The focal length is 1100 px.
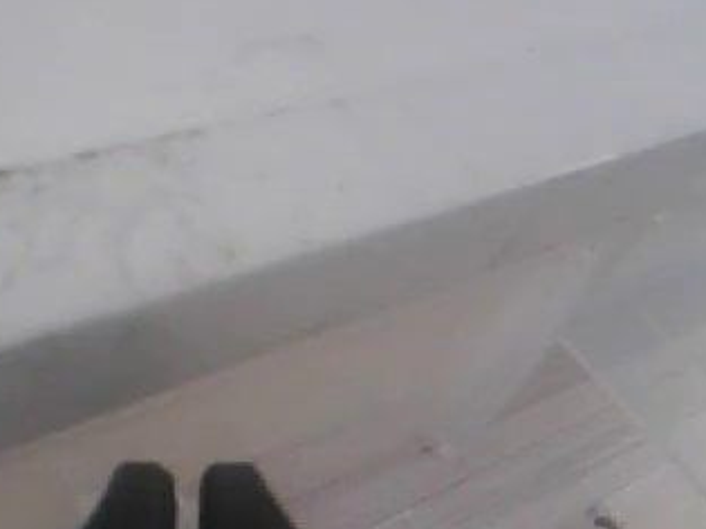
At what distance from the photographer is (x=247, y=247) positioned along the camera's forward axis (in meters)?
0.11

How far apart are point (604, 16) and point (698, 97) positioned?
2.7 cm

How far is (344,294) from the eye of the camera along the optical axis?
12.4 cm

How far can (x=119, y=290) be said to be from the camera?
0.326ft

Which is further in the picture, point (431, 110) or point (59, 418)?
point (431, 110)

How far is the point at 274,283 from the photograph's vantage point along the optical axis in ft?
0.37

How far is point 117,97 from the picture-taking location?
0.13 meters

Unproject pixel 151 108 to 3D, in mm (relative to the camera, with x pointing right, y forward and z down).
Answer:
(-23, 128, -18)

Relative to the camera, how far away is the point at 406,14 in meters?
0.16

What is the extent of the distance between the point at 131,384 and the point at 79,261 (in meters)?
0.01

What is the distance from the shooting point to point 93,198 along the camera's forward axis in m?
0.11

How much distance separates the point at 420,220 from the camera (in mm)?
124

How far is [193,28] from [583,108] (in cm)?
5.2

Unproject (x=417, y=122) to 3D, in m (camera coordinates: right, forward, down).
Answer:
(0.008, 0.135, -0.017)

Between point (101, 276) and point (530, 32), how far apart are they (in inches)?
3.71

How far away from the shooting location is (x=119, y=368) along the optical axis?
0.341ft

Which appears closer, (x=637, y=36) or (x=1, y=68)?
(x=1, y=68)

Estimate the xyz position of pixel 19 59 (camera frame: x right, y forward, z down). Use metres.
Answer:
(-0.039, 0.125, -0.024)

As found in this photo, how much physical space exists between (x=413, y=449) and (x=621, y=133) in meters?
0.09

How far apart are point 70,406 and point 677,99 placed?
98 millimetres

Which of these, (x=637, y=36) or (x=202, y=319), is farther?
(x=637, y=36)
